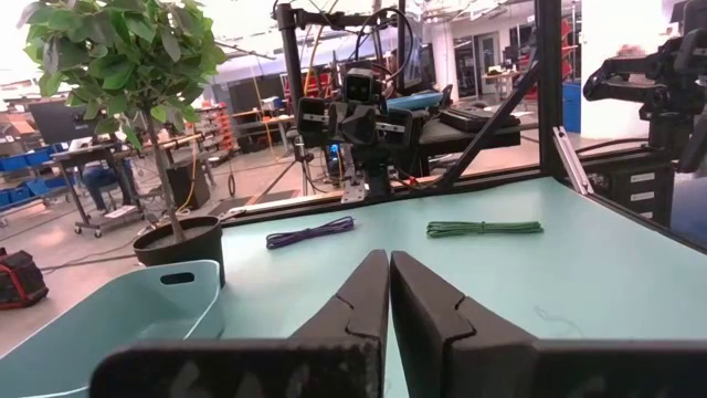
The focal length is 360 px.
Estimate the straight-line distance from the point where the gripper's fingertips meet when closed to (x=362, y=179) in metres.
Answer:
0.693

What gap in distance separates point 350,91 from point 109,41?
0.328 metres

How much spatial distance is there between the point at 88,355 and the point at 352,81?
0.503 metres

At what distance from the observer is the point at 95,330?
1.336ft

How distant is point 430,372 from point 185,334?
0.469 metres

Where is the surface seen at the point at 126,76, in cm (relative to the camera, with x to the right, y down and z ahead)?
(-28.0, -15.4, 43.1)

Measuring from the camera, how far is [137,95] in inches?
18.06

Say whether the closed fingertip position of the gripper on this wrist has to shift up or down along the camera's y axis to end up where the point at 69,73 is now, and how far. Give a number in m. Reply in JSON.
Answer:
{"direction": "up", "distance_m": 0.175}

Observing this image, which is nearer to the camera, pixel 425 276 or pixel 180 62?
pixel 425 276

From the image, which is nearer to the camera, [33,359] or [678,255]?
[33,359]

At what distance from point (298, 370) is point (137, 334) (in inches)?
20.63

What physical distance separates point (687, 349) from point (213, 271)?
46.8 cm

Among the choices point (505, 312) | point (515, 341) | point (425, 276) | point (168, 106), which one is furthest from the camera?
point (168, 106)

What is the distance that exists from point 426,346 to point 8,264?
3631 millimetres

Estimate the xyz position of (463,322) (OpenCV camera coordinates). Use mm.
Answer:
(19, 21, 64)

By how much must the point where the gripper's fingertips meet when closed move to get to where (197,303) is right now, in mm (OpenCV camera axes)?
(-219, 112, 356)

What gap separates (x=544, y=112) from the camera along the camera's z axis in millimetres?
722

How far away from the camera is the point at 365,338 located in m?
0.057

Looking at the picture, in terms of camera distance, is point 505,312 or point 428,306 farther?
point 505,312

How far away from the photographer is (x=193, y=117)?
1.810 ft

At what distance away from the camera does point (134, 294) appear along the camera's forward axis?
0.457 meters

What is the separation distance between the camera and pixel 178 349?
0.114ft

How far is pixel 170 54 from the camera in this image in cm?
44.9

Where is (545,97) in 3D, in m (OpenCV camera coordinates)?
(0.377, -0.211, 0.710)

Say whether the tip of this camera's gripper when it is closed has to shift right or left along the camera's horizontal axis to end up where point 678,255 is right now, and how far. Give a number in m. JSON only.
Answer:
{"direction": "right", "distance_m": 0.384}

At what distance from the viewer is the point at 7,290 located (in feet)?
8.570

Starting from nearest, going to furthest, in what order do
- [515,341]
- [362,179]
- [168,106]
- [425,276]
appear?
1. [515,341]
2. [425,276]
3. [168,106]
4. [362,179]
